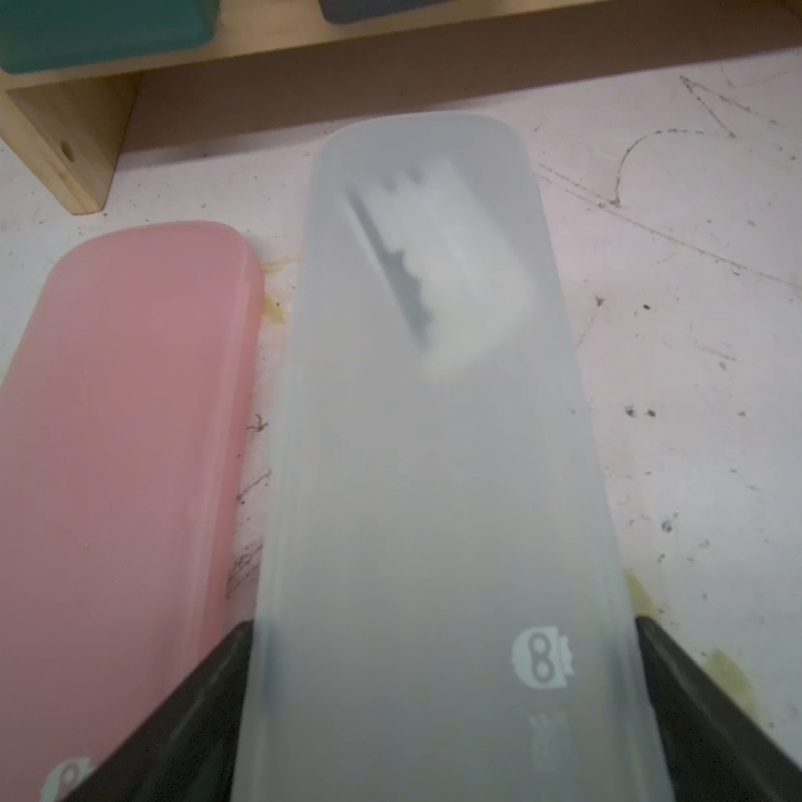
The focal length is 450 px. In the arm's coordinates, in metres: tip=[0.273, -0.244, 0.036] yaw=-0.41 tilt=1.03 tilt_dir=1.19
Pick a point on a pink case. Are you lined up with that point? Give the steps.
Pink case: pixel (66, 611)
Spot straight below the gripper: (448, 653)
Offset right in the image ~ -0.097 m
Offset up in the image ~ 0.008 m
Image right, in the arm's axes = (cos(yaw), sin(yaw)) = (cos(-0.41), sin(-0.41)) = (0.917, -0.399)
Image up, in the arm's axes = (-sin(yaw), cos(yaw)) = (0.399, 0.917)
Move = offset right * image right + offset up * image up = -0.097 * (0.917, -0.399) + 0.008 * (0.399, 0.917) = (-0.086, 0.046) m
Goal = tip + move = (0.273, -0.244) + (-0.086, 0.046) = (0.187, -0.198) m
Distance to move = sqrt((-0.086)**2 + 0.046**2) = 0.098 m
Lined up (within 0.02 m)? 0.098 >= 0.02, so no
